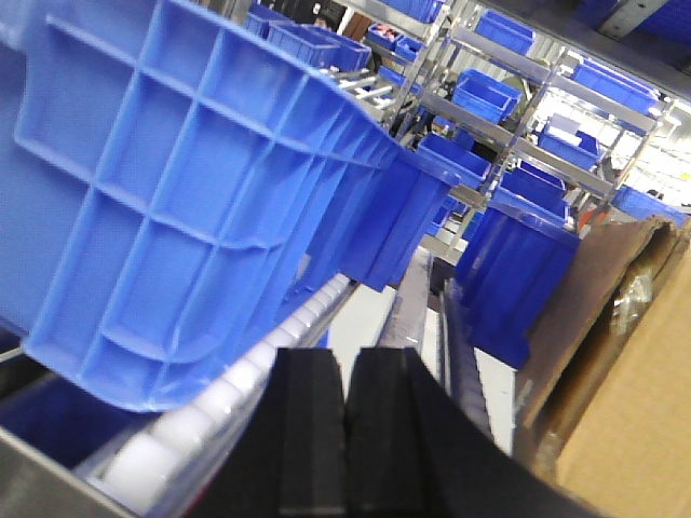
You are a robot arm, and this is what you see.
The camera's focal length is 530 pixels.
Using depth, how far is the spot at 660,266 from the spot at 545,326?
21.4 cm.
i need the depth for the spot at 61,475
16.2 cm.
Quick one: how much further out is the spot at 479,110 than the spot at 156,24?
212.9 cm.
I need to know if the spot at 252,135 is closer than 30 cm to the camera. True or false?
True.
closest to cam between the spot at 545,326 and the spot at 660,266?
The spot at 660,266.
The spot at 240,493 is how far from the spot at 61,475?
12.3 cm.
